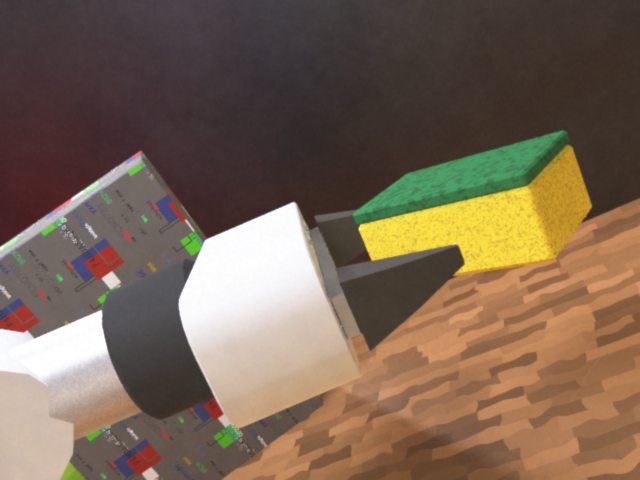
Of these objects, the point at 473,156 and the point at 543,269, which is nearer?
the point at 473,156

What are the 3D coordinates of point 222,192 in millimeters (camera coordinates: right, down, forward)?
(-110, -54, 786)

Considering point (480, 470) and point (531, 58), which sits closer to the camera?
point (480, 470)

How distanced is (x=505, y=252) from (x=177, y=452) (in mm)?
291

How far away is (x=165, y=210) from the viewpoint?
43.1 centimetres

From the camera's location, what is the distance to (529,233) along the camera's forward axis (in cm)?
27.3

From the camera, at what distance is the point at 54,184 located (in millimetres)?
813

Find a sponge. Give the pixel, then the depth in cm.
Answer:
(483, 207), 28.0 cm

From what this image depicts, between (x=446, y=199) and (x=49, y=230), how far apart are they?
0.25 meters

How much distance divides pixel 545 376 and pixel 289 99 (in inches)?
16.91

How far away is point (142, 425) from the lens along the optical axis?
46.1 cm

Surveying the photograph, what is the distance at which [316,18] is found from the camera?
679 mm

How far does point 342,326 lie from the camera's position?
25.3 centimetres

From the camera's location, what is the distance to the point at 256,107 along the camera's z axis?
0.73 meters

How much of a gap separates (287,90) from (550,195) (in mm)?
477

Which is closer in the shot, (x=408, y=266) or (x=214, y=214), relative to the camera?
(x=408, y=266)

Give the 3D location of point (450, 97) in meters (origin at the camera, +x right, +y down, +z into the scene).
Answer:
(0.131, -0.143, 0.697)

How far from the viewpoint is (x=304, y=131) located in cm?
73.7
